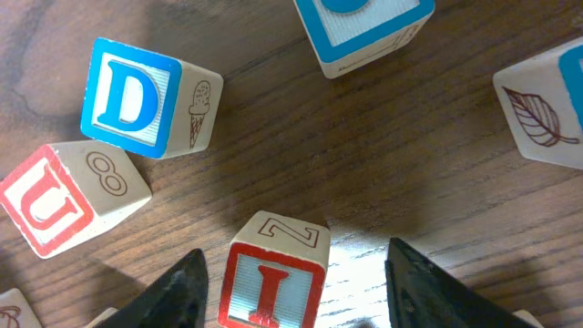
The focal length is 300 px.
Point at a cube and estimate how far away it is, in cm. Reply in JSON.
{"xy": [359, 28], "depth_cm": 7.3}
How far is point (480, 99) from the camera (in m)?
0.098
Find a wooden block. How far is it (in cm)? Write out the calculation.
Position in the image: (276, 270)
Edge pixels: (227, 265), (324, 284)
Size in the image = sqrt((324 - 227)**2 + (284 - 265)**2) = 99 px
Physical size ~ 2.9 cm
Depth = focal length * physical size / size in the image = 300 * 2.9 / 99 = 8.8 cm
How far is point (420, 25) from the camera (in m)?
0.078
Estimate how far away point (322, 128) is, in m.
0.108
